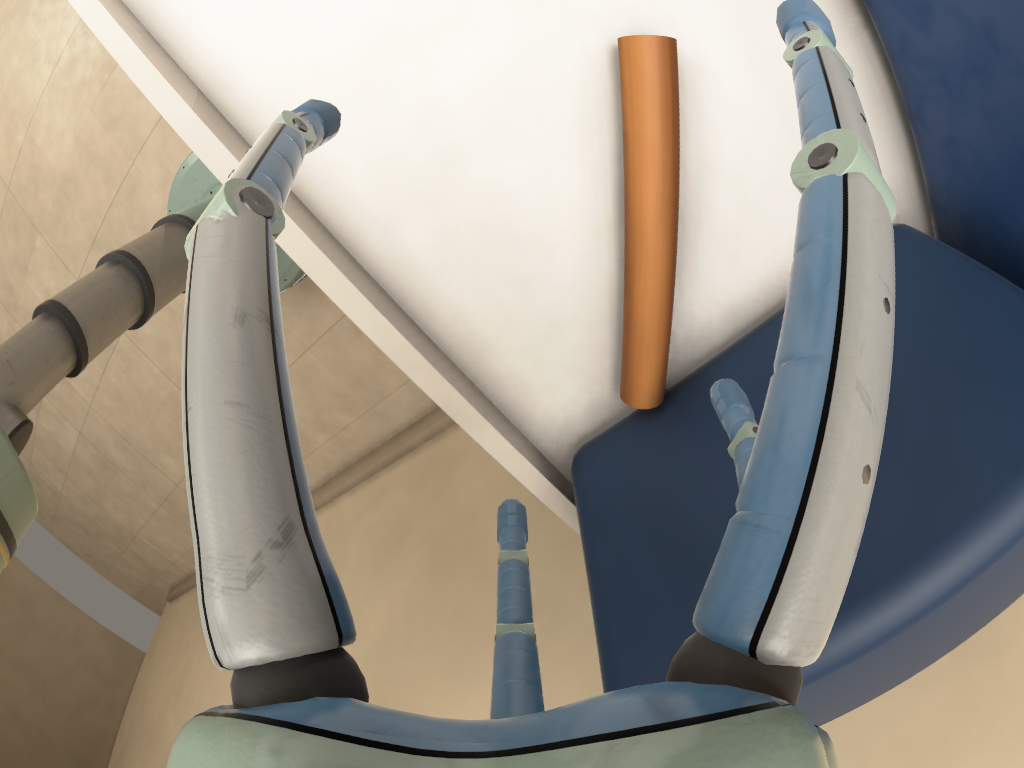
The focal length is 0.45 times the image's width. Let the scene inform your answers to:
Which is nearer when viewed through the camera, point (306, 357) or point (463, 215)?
point (463, 215)

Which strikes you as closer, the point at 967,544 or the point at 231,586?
the point at 231,586

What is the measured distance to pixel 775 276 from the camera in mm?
316

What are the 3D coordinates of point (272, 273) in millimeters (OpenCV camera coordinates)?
(-36, -16, 60)

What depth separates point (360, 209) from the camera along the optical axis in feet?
0.936

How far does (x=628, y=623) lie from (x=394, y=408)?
1.379 m

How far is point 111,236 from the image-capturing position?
1.105 meters

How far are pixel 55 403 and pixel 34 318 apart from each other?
2006mm

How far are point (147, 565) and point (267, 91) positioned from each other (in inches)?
134.14

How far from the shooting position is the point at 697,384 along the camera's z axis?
0.333 meters

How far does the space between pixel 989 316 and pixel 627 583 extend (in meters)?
0.291

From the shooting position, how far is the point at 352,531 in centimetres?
139.7

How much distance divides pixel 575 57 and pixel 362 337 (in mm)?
1255

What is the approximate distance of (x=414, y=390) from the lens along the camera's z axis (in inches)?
58.86

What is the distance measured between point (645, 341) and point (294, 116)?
0.865ft

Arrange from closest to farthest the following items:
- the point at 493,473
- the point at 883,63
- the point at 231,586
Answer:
the point at 231,586 < the point at 883,63 < the point at 493,473

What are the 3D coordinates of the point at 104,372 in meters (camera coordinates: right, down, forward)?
(-1.743, -0.049, 1.409)

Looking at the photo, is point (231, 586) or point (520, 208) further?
point (520, 208)

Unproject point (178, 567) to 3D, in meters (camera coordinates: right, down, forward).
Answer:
(-2.138, 1.176, 2.223)

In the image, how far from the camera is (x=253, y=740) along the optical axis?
0.076 ft

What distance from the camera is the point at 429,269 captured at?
312 mm

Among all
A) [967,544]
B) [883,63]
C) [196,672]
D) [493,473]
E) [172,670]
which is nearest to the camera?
[967,544]

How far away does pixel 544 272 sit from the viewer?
31.6 cm
